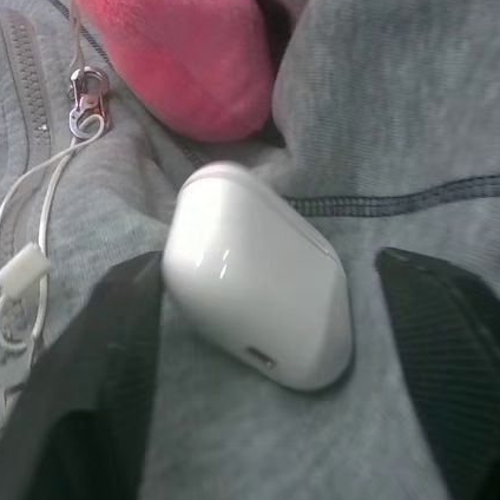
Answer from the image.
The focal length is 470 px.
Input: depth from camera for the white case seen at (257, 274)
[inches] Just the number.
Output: 4
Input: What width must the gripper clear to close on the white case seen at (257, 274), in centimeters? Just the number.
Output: 4
